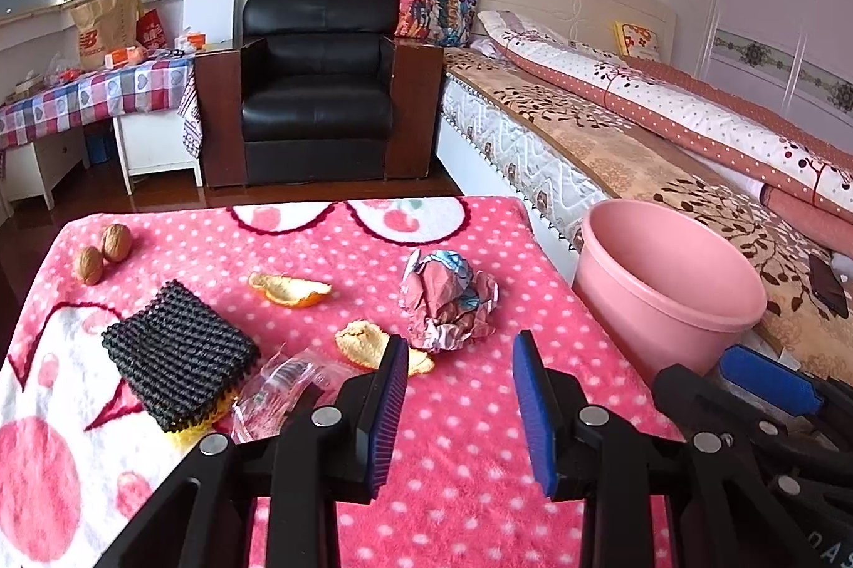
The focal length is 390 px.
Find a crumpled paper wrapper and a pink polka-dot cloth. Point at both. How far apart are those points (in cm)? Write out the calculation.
Crumpled paper wrapper: at (449, 299), depth ≈ 26.0 cm
Pink polka-dot cloth: at (458, 489), depth ≈ 17.8 cm
Offset in the image plane ≈ 9.5 cm
Depth offset = 26.0 − 17.8 = 8.2 cm
Distance = √(offset in the image plane² + depth offset²) = √(9.5² + 8.2²) = 12.5 cm
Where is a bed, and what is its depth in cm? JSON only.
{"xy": [677, 158], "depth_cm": 69.1}
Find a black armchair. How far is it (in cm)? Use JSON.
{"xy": [317, 89], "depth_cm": 127.1}
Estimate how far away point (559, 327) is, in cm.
28.7
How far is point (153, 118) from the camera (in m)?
1.05
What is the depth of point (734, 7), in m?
1.99
